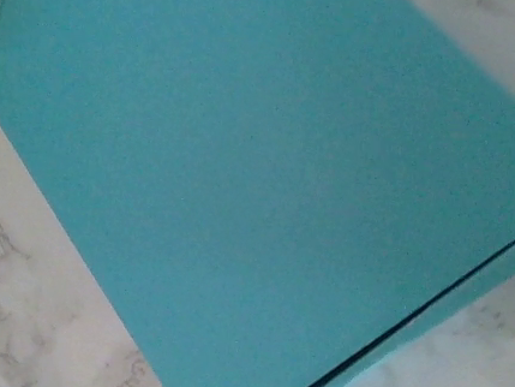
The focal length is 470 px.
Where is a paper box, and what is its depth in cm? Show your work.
Pixel: (280, 185)
Edges: (77, 248), (421, 14)
Span in pixels = √((421 − 77)² + (248 − 14)²) = 416 px
Real span ≈ 13.0 cm
Depth = focal length × real span ÷ span in pixels = 470 × 13.0 ÷ 416 = 14.7 cm
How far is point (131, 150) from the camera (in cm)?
15.8
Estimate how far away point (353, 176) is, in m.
0.124
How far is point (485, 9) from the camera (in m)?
0.124
